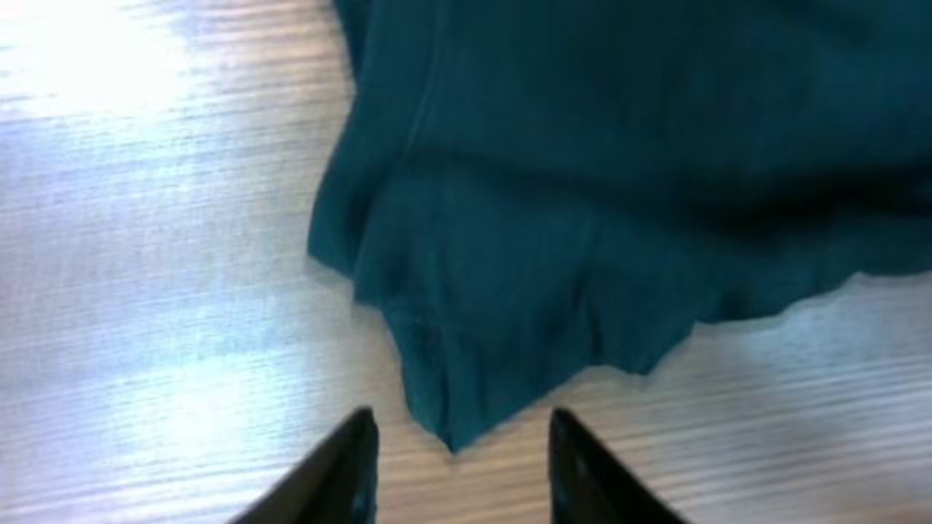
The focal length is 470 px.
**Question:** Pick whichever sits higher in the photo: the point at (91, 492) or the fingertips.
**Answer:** In the photo, the fingertips appear higher than the point at (91, 492).

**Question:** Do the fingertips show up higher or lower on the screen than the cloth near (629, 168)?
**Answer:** In the camera image, the fingertips appear lower than the cloth near (629, 168).

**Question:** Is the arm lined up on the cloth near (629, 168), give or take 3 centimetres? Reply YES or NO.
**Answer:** NO

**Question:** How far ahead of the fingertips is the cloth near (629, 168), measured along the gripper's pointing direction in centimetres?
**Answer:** 8 centimetres or so.

